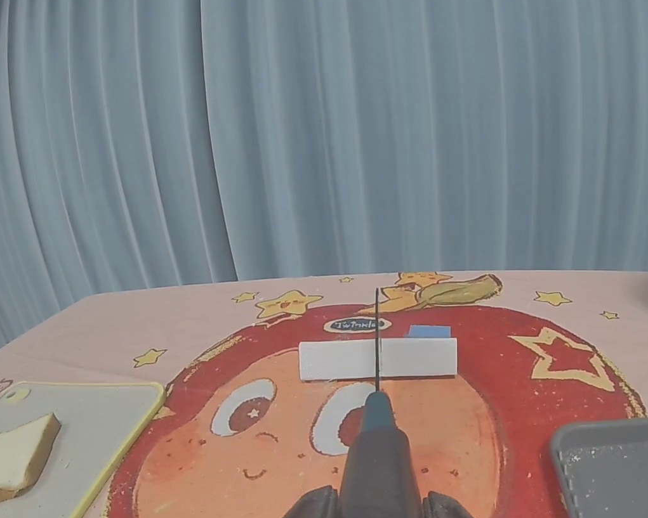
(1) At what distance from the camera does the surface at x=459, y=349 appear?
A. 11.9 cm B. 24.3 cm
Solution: B
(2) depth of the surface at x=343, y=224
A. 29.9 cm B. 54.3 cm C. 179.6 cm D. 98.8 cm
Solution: D
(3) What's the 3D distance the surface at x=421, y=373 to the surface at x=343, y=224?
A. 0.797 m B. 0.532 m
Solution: A
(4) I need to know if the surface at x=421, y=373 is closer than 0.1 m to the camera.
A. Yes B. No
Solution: B
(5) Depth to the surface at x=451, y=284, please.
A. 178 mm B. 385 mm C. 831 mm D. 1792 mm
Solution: B
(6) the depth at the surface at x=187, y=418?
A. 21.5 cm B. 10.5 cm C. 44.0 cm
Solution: A
